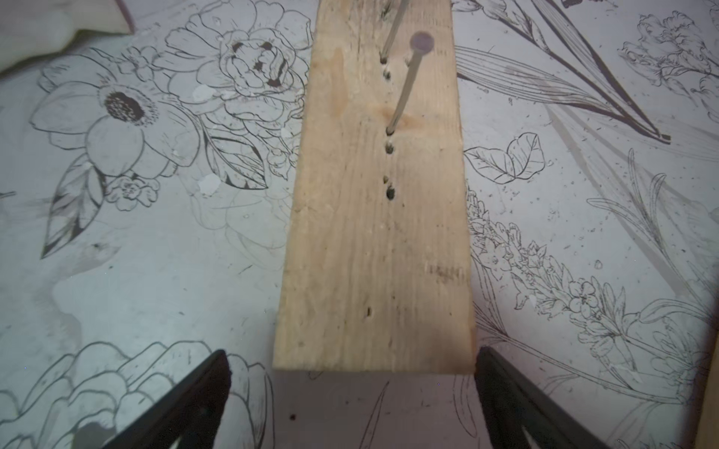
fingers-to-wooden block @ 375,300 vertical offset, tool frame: up: 2.0 cm
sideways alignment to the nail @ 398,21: right: 2.3 cm
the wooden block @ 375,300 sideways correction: right: 0.8 cm
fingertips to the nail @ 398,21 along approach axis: 10.3 cm
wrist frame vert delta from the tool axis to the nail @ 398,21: up: 11.7 cm
